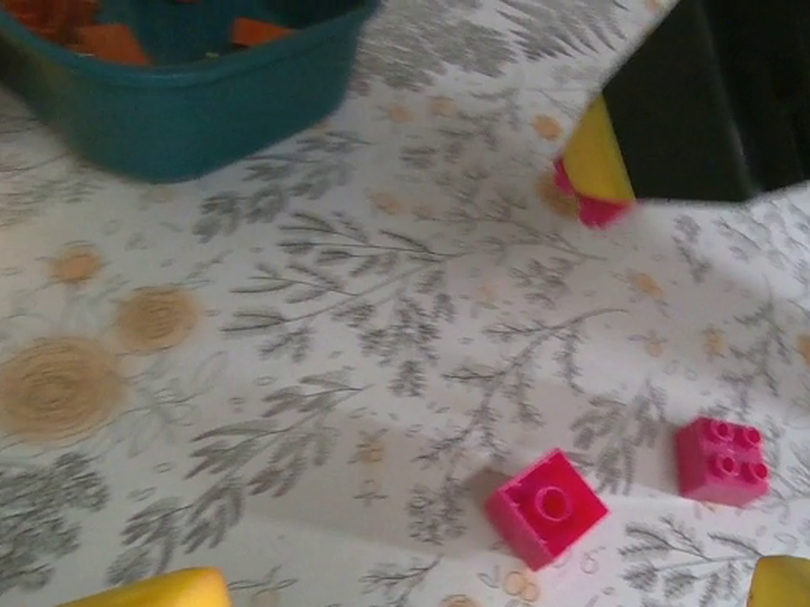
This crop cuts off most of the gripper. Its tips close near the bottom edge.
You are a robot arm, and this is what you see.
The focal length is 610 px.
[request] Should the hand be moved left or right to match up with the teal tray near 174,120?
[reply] left
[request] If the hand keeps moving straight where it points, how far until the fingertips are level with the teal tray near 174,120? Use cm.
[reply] 18
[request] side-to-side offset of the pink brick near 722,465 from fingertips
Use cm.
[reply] right 10
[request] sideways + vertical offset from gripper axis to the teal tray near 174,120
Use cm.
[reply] left 12, then up 6
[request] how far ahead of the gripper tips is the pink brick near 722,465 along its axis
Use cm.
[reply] 14
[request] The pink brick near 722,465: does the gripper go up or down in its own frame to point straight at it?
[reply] down
